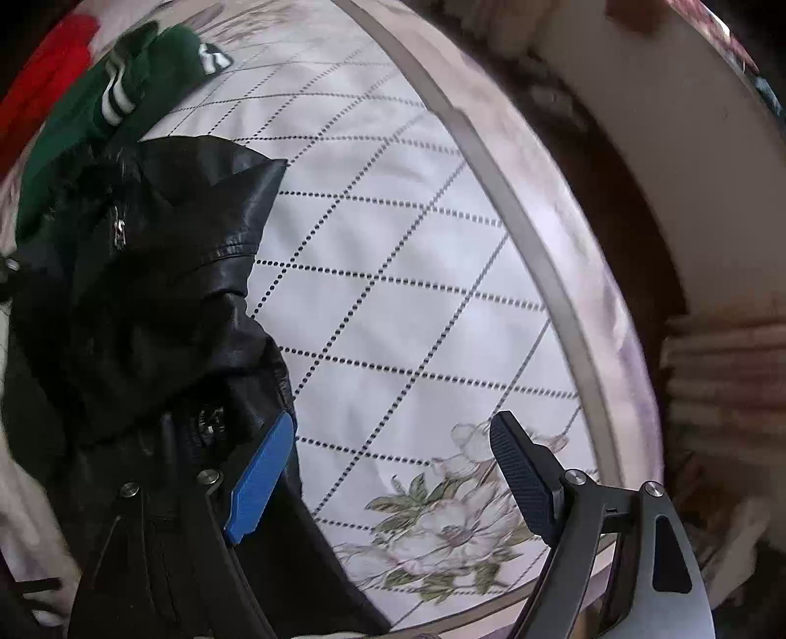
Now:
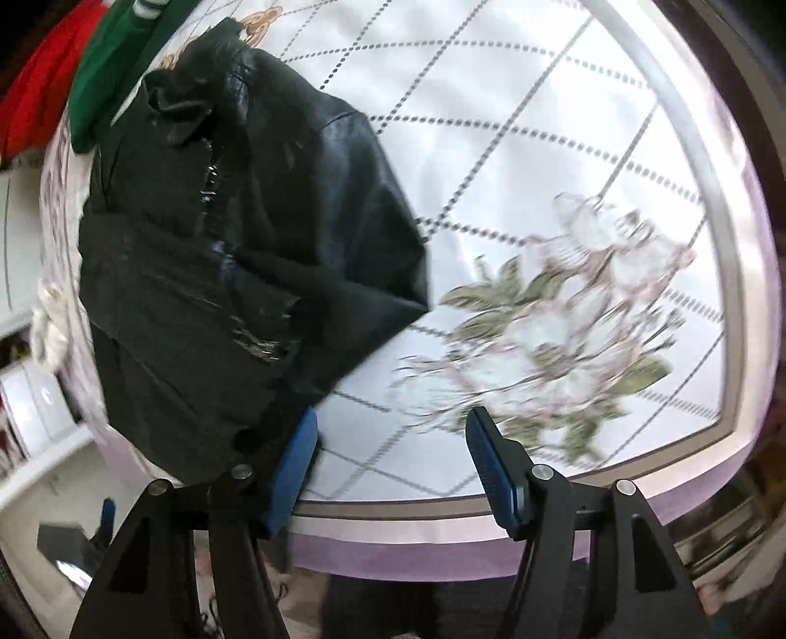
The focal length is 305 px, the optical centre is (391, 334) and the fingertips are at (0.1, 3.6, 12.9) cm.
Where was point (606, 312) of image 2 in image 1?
[495, 498]
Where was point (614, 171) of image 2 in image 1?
[503, 396]
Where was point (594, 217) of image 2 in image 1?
[484, 437]
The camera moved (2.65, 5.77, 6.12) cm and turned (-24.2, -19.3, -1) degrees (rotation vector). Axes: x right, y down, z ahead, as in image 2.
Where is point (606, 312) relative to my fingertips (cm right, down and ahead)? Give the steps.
In image 1: (495, 498)
Lens distortion: too large to triangulate
Estimated depth ~ 15.1 cm
Right of the camera ~ 13.1 cm
Down from the camera ~ -1.3 cm
From the fingertips = (right, down, depth) - fingertips = (13.1, -1.3, 15.1) - (0.1, 3.6, 12.9) = (13.0, -4.9, 2.2) cm
Would the fingertips close on that exact spot? no
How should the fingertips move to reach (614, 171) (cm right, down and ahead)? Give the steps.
In image 1: (503, 396)
Lens distortion: too large to triangulate
Estimated depth ~ 12.3 cm
Right of the camera ~ 13.1 cm
Down from the camera ~ -9.6 cm
From the fingertips = (right, down, depth) - fingertips = (13.1, -9.6, 12.3) - (0.1, 3.6, 12.9) = (13.0, -13.2, -0.6) cm
Would the fingertips close on that exact spot? no
